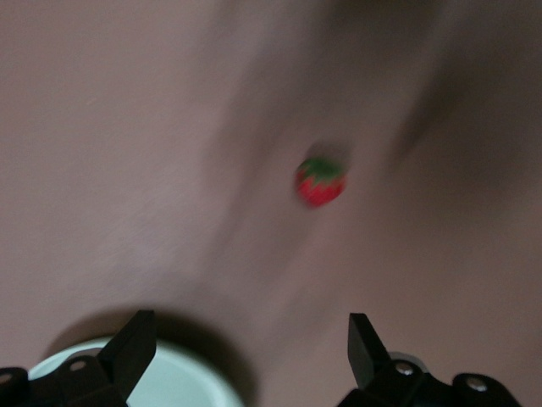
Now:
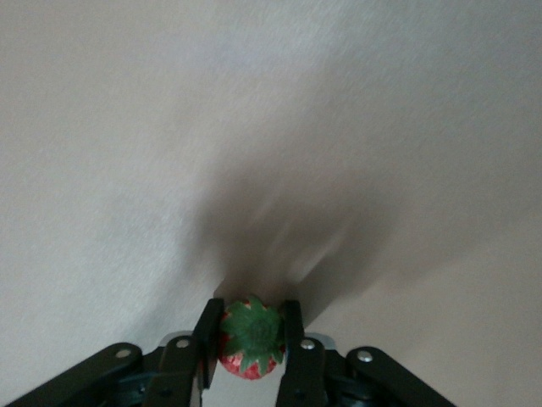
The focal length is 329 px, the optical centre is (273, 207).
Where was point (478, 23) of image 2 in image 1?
out of view
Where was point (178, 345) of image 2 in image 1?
on the gripper
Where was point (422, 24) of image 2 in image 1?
out of view
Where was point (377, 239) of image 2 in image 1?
[404, 117]
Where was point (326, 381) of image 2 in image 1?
on the gripper
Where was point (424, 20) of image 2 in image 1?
out of view
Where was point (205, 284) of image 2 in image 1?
[293, 158]
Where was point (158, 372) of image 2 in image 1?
on the gripper
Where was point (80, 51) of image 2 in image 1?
out of view
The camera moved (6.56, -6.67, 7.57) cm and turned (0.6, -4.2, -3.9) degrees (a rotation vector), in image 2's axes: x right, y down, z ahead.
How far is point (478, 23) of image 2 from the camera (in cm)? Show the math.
In image 1: out of view, so can't triangulate
Depth: about 11.7 cm
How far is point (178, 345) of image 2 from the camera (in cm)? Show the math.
In image 1: it moves with the camera, so can't triangulate
Depth: about 11.5 cm
